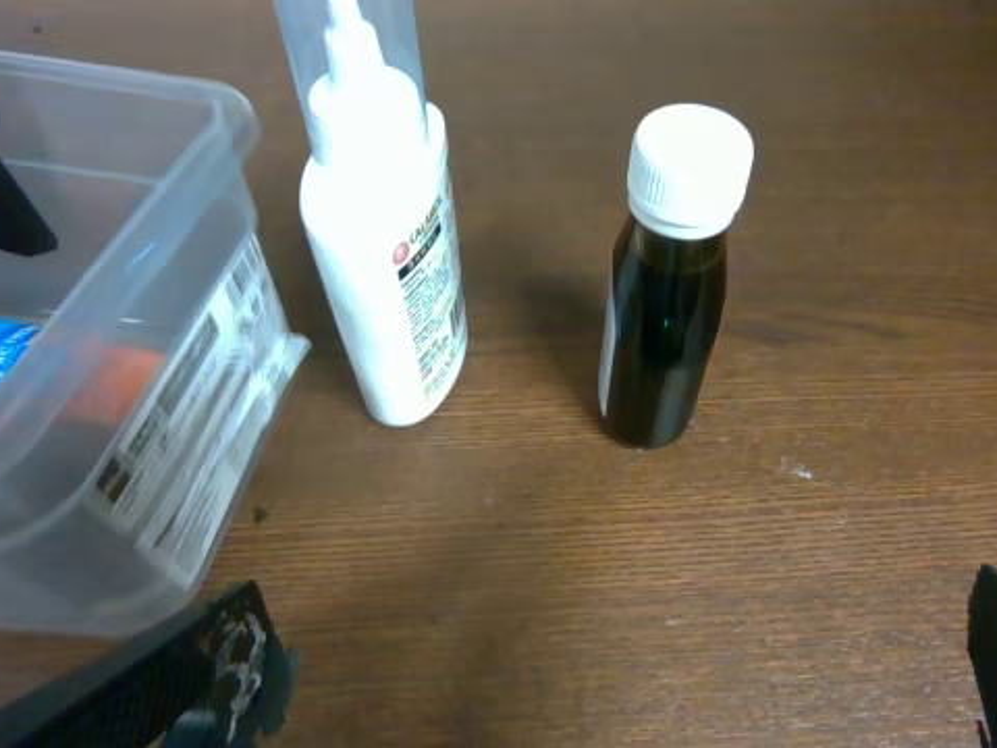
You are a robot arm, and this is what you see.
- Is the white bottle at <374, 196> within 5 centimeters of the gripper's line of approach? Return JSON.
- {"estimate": false}
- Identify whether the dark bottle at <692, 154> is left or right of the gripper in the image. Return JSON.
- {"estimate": "right"}
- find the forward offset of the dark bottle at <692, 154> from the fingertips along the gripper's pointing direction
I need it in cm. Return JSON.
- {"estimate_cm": 9.8}
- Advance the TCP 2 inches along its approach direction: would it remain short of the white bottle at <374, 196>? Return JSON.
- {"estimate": true}
